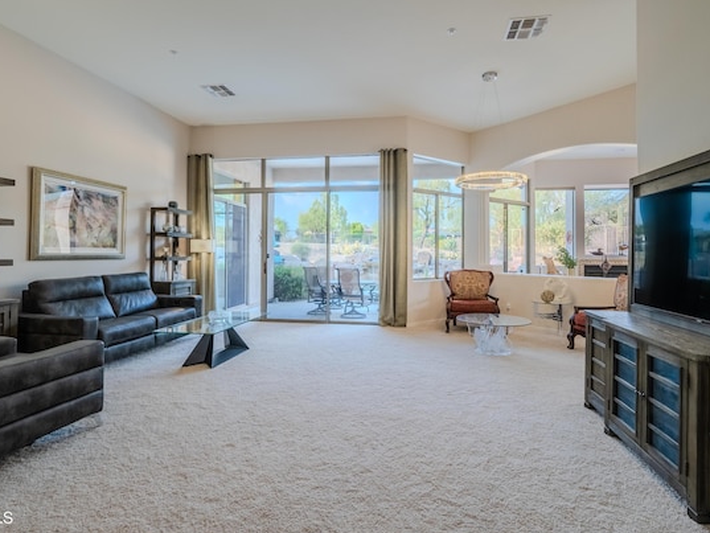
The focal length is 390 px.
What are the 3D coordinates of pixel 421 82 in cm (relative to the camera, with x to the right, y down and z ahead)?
(90, -254, 532)

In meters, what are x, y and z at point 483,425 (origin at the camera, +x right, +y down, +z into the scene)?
(0.94, 1.17, 2.90)

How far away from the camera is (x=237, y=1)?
3.56 meters

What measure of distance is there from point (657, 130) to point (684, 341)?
6.00 ft

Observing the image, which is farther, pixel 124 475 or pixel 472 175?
pixel 472 175

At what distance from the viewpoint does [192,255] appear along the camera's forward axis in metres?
6.97

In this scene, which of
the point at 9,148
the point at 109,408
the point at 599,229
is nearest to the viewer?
the point at 109,408

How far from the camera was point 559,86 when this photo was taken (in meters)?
5.37

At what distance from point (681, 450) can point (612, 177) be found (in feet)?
29.6

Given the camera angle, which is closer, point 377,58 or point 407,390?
point 407,390

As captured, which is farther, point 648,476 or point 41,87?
point 41,87

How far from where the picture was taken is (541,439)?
2705mm

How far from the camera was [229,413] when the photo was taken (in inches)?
119

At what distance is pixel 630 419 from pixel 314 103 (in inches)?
219

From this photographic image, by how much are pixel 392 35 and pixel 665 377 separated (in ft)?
12.8

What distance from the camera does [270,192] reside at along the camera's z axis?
7.16m

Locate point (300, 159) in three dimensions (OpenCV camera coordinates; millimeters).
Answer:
(-1007, -1974, 7038)

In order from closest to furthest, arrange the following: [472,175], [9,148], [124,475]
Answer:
[124,475] < [9,148] < [472,175]

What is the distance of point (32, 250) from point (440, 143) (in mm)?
6298

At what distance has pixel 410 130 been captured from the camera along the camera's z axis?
6687mm

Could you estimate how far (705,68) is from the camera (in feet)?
8.55

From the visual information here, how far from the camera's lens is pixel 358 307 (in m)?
7.20

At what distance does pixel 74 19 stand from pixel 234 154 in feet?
11.0
